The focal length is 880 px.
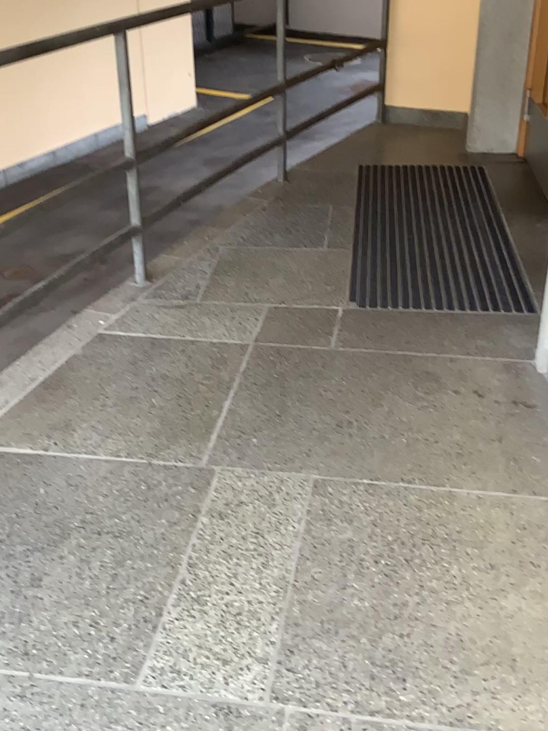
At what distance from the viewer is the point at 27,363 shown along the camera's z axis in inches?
107

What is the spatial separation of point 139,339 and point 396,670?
1523 millimetres

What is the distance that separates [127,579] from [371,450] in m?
0.74

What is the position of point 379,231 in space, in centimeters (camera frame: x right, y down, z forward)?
(45, -57, 370)

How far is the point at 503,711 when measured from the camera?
1.60 meters

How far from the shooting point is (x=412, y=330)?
9.54 ft

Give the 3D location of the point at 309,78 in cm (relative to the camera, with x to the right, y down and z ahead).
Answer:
(18, -150, 451)

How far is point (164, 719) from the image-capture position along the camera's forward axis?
5.24 feet

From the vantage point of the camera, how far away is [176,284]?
3.24m

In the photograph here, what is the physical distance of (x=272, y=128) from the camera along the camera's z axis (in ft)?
13.8

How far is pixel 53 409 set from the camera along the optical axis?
8.25 ft

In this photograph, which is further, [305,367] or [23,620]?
[305,367]

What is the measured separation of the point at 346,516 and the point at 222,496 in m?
0.31

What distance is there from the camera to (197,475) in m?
2.24

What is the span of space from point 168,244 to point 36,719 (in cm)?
217

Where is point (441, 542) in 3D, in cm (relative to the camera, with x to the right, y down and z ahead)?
(38, 40, 200)

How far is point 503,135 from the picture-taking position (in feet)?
14.9

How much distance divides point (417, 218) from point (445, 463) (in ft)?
5.97

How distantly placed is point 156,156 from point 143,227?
28 centimetres

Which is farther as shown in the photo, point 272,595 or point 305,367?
point 305,367
